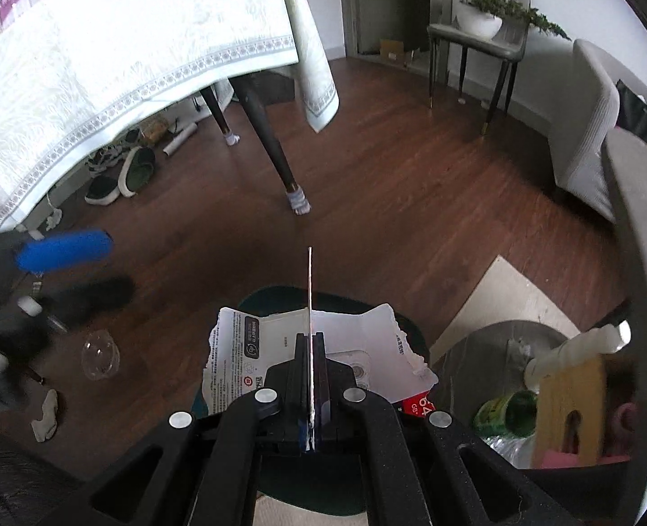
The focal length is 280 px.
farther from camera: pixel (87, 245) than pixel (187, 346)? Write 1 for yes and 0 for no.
0
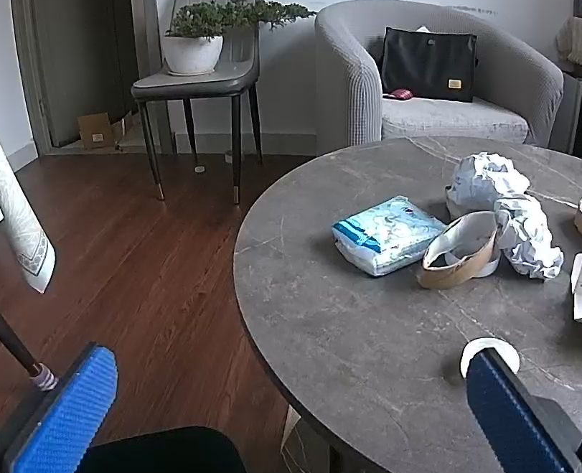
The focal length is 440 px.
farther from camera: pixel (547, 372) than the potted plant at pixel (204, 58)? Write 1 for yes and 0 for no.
0
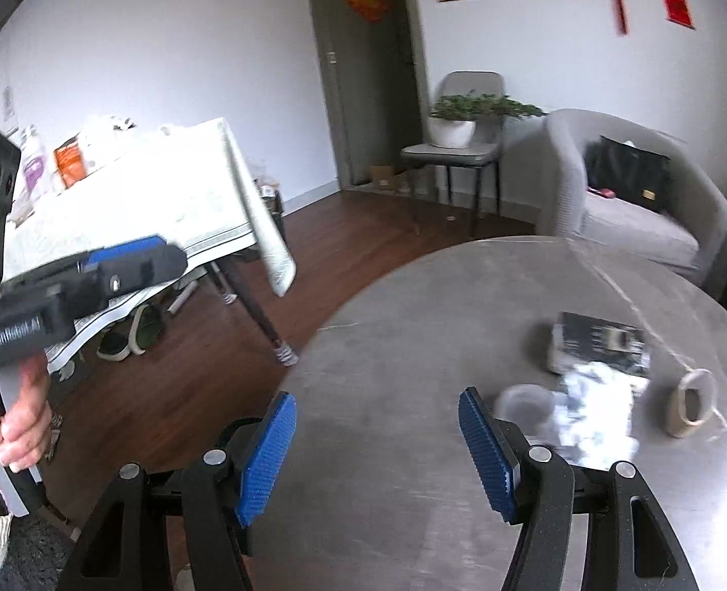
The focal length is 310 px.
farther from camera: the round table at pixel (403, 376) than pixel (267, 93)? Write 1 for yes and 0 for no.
0
